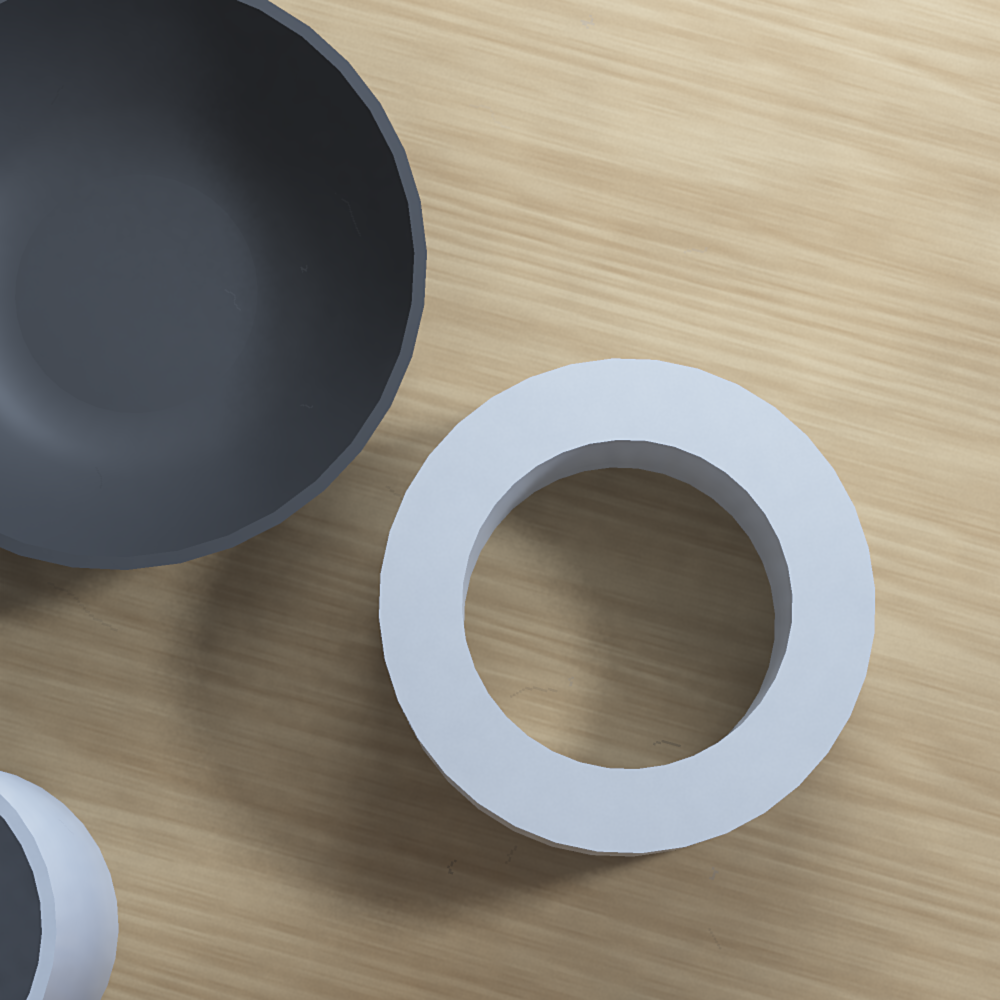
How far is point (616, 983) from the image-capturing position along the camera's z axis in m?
0.795

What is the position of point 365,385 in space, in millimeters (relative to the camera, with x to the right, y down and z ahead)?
(-32, -27, 783)

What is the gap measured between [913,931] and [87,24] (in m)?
0.296

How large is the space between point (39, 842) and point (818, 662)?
0.606 ft

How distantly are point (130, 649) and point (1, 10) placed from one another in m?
0.157

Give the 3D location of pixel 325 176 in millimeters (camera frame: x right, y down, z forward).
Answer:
(-42, -79, 803)

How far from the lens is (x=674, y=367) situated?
0.765 metres

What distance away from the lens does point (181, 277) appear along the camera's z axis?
0.812 m

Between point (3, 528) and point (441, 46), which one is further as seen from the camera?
point (441, 46)

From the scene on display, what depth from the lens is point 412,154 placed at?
82.0 cm

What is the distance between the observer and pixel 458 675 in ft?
2.481

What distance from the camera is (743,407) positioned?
2.507 feet

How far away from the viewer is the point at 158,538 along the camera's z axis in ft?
2.550

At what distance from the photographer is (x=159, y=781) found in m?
0.801

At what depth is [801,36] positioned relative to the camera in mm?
824

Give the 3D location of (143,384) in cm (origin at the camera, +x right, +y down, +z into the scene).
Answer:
(-8.7, -2.8, 80.9)

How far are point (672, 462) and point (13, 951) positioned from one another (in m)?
0.197

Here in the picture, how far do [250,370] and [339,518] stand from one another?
42mm

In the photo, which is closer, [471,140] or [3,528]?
[3,528]

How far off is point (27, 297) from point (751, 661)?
0.199 meters
